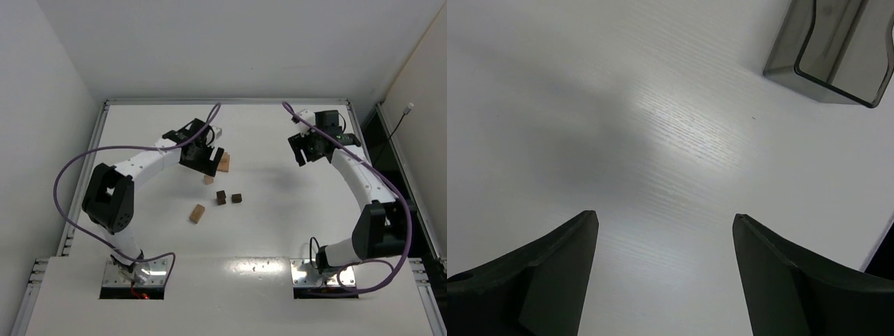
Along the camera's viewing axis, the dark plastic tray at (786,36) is 28 centimeters out.
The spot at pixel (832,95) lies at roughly 26 centimeters from the camera.
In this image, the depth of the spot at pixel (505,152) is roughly 27 centimeters.
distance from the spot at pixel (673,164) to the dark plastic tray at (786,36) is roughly 15 centimeters
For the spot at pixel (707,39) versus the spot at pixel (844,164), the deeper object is the spot at pixel (844,164).
